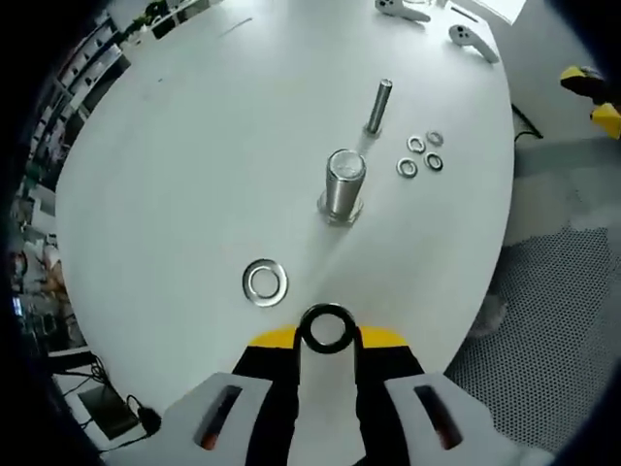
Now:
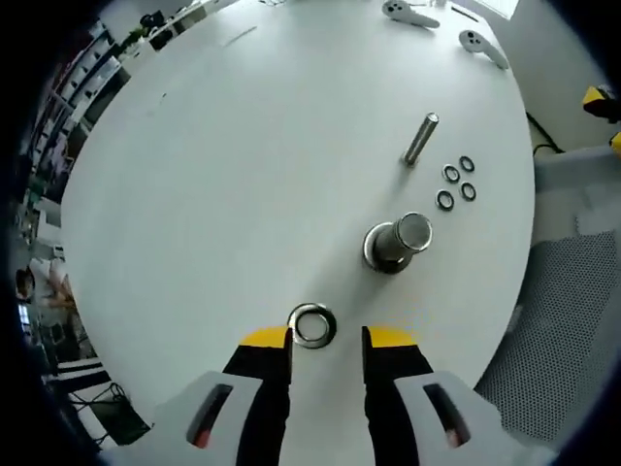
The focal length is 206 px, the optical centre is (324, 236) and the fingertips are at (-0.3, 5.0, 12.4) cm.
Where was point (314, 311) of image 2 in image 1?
[268, 266]
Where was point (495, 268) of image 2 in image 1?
[463, 238]
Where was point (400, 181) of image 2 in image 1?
[362, 147]
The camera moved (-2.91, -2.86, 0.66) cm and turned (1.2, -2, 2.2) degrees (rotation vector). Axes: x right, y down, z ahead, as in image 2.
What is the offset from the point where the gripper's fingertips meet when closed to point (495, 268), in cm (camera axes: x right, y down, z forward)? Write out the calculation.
Same point in image 1: (463, 238)
Lens distortion: too large to triangulate
Estimated depth ≈ 14.4 cm
Right of the camera ≈ 16.2 cm
Down from the camera ≈ 3.0 cm
From the fingertips = (right, down, depth) − fingertips = (16.2, 3.0, 14.4) − (-0.3, 5.0, 12.4) = (16.5, -2.0, 2.0) cm
Between the fingers? no
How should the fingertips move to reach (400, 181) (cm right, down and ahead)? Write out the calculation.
Same point in image 1: (362, 147)
Lens distortion: too large to triangulate
Estimated depth ≈ 16.4 cm
Right of the camera ≈ 6.5 cm
Down from the camera ≈ -4.8 cm
From the fingertips = (right, down, depth) − fingertips = (6.5, -4.8, 16.4) − (-0.3, 5.0, 12.4) = (6.8, -9.8, 4.0) cm
Between the fingers? no
